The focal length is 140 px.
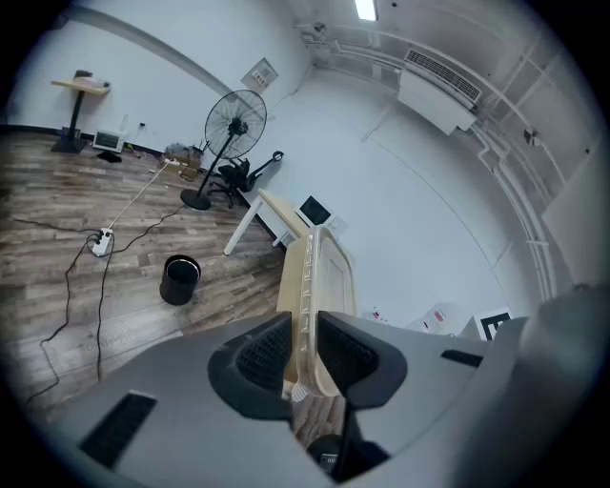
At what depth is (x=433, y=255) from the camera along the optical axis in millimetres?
1614

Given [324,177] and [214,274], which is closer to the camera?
[214,274]

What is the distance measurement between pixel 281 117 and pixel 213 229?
2.474m

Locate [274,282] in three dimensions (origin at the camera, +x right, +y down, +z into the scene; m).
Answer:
(-0.356, 0.480, 1.654)

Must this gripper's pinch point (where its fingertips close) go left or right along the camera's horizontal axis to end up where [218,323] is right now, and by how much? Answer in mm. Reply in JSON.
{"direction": "left", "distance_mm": 621}

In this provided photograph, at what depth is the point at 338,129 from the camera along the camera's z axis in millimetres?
1962

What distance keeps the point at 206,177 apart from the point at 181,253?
1.063 metres

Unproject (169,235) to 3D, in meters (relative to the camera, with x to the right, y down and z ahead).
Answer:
(-1.209, -0.051, 1.030)

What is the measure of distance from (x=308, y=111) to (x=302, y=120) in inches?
9.24

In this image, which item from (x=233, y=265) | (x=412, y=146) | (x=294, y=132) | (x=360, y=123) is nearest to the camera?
(x=233, y=265)

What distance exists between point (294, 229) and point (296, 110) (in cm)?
266.8

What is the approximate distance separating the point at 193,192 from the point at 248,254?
1207mm

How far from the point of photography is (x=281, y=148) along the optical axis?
233.3cm

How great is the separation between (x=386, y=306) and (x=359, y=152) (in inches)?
89.18

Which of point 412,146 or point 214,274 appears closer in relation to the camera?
point 214,274

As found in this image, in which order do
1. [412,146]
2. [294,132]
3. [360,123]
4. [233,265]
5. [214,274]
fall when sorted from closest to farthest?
[214,274]
[233,265]
[412,146]
[360,123]
[294,132]

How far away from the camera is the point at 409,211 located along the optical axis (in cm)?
170.8

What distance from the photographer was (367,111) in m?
1.768

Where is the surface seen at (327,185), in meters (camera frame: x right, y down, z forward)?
(0.342, -0.843, 2.087)

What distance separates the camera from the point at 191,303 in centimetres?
82.8

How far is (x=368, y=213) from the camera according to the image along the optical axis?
1.902 metres

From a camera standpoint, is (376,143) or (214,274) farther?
(376,143)

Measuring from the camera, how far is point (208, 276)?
1.088m

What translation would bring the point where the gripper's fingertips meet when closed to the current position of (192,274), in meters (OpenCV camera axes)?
(-0.774, 0.174, 0.730)

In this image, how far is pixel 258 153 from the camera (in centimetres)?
249.0

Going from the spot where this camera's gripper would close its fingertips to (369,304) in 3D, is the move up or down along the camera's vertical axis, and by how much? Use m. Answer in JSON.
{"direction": "down", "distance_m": 0.861}

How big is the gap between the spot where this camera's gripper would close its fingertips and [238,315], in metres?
1.204
